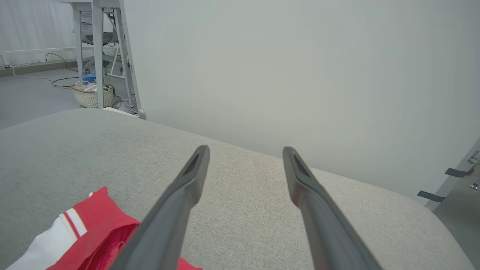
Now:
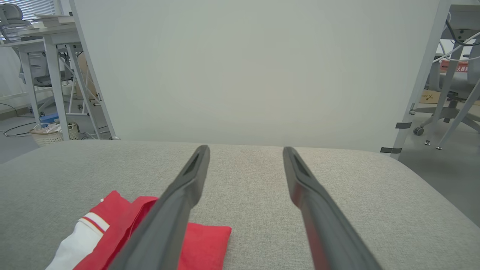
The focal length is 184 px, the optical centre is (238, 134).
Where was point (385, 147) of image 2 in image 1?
[425, 191]
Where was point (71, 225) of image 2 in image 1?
[57, 212]
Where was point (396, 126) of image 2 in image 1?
[447, 172]
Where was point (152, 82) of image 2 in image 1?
[181, 63]
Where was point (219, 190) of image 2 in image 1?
[213, 212]
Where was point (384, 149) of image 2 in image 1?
[423, 193]
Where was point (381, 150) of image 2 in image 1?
[418, 194]
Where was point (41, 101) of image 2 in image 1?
[88, 58]
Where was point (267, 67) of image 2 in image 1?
[306, 70]
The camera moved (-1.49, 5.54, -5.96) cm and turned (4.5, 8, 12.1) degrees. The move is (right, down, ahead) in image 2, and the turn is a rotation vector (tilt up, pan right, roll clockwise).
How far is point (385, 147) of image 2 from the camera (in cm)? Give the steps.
Match in image 1: (425, 191)
Lens distortion: too large to triangulate
Depth by eye ~ 63.6 cm
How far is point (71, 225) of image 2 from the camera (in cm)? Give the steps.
Match in image 1: (57, 212)
Lens distortion: too large to triangulate
Depth by eye ~ 27.6 cm
